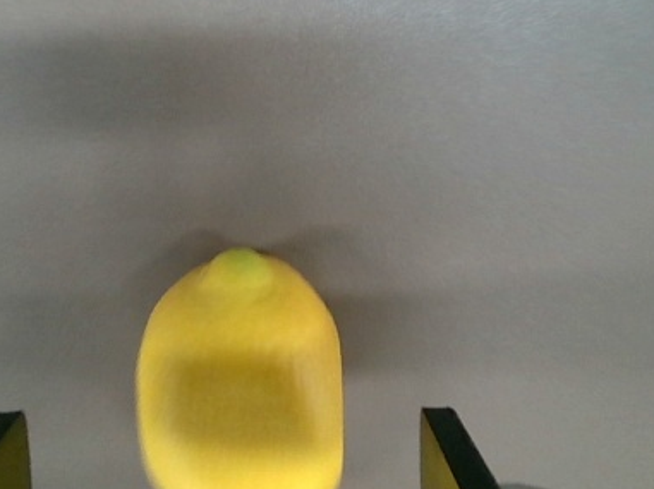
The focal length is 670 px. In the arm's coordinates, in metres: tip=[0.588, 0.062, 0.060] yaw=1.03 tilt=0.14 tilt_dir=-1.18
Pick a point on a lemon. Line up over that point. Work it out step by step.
Lemon: pixel (239, 356)
Spot straight below the gripper: (231, 393)
Error right in the image ≈ 0.002 m
Error up in the image ≈ 0.010 m
Image right, in the arm's axes = (cos(yaw), sin(yaw)) = (cos(1.03), sin(1.03)) = (0.515, 0.857)
Image up, in the arm's axes = (-sin(yaw), cos(yaw)) = (-0.857, 0.515)
Move = error right * image right + error up * image up = 0.002 * (0.515, 0.857) + 0.010 * (-0.857, 0.515) = (-0.008, 0.007) m
Goal = tip + move = (0.588, 0.062) + (-0.008, 0.007) = (0.580, 0.069) m
Distance to move = sqrt((-0.008)^2 + 0.007^2) = 0.011 m
Lined up to begin with (within 0.02 m)? 0.011 < 0.02, so yes
